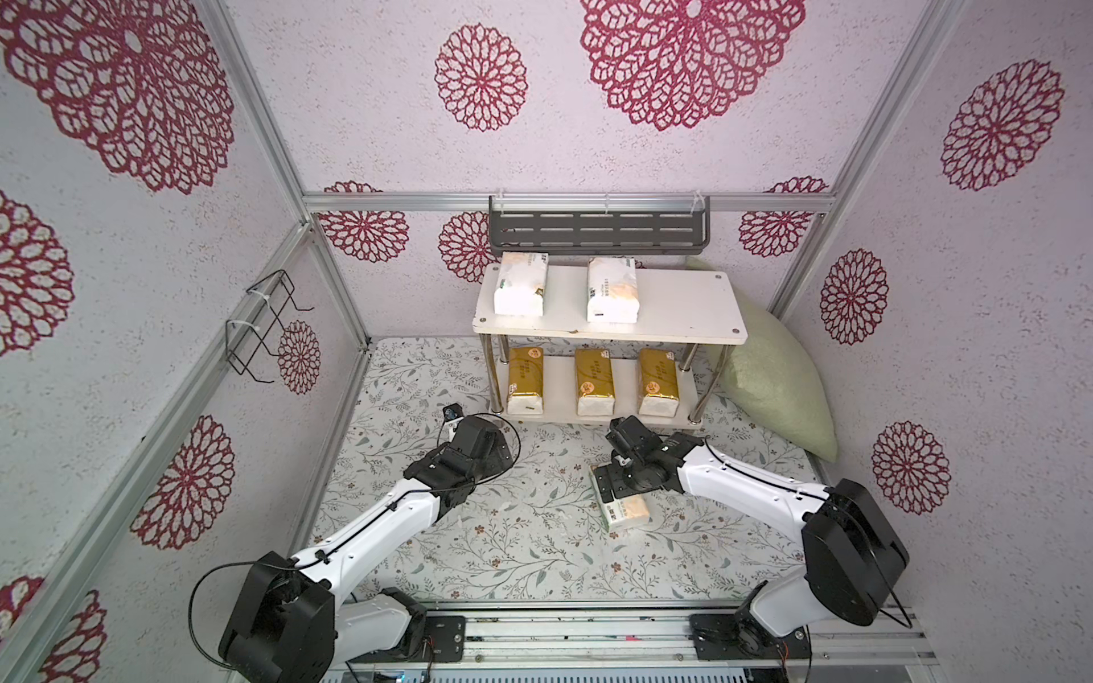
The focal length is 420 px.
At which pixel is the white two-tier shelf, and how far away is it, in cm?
(662, 367), 98.6 cm
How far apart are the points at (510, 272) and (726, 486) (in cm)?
51.3
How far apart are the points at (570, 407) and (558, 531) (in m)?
0.278
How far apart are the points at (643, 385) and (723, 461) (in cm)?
41.2
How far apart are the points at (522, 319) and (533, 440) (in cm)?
35.3
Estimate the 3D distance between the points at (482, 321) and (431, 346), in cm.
48.9
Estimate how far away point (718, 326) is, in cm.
77.3
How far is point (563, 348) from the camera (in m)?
1.230
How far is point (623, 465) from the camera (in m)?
0.795
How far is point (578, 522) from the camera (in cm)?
89.7
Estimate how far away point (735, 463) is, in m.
0.561
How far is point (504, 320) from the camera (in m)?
0.795
